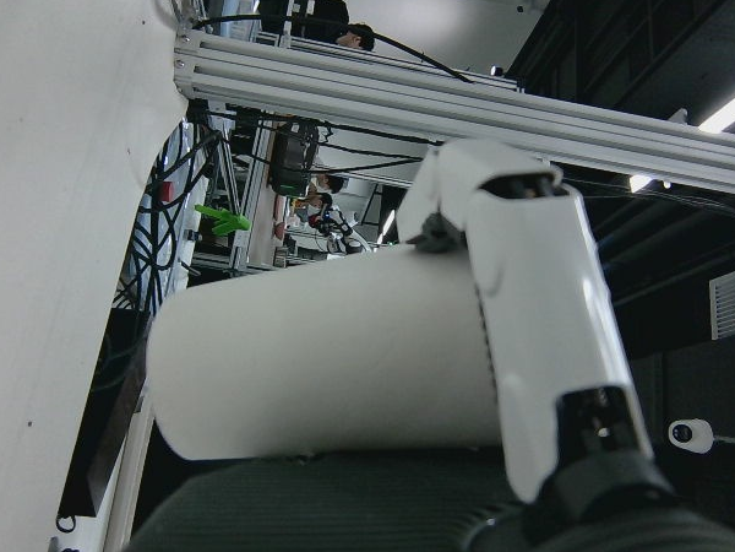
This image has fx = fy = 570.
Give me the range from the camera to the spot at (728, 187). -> 65.0 centimetres
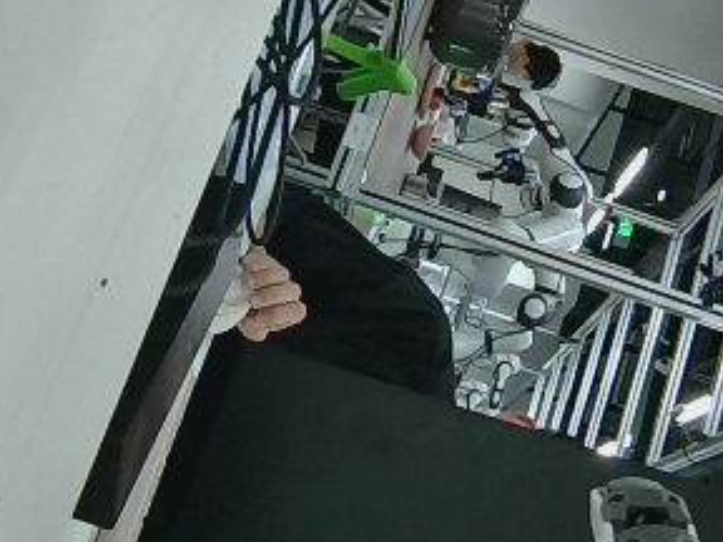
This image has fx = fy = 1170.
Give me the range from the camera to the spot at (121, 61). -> 37.9 centimetres
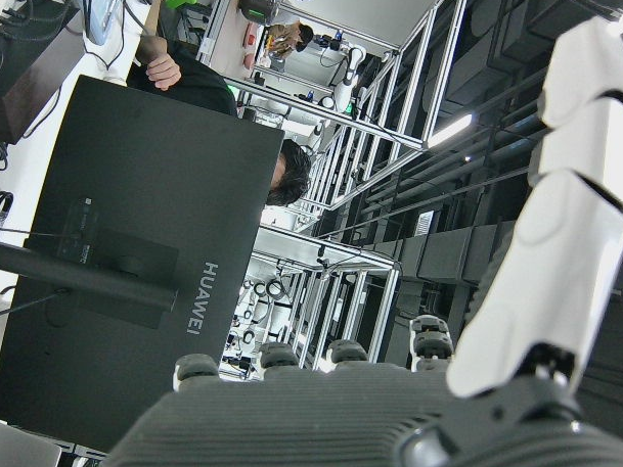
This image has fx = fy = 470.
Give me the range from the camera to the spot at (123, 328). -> 68.2 centimetres
